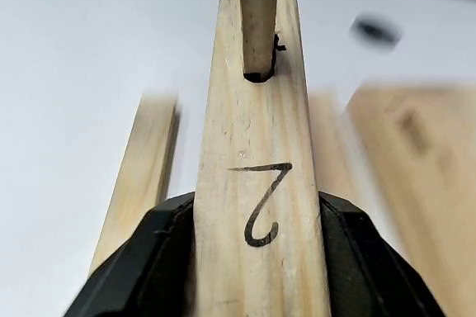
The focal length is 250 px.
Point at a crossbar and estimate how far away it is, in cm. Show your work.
Position in the image: (256, 11)
Edge pixels: (242, 22), (275, 22)
Span in pixels = 275 - 242 = 33 px
Physical span ≈ 1.1 cm
Depth = focal length · physical span / span in pixels = 250 · 1.1 / 33 = 8.3 cm
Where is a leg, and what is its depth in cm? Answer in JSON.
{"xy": [255, 209], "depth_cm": 7.8}
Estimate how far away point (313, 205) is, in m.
0.079
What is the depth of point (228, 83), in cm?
9.9
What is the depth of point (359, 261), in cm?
6.1
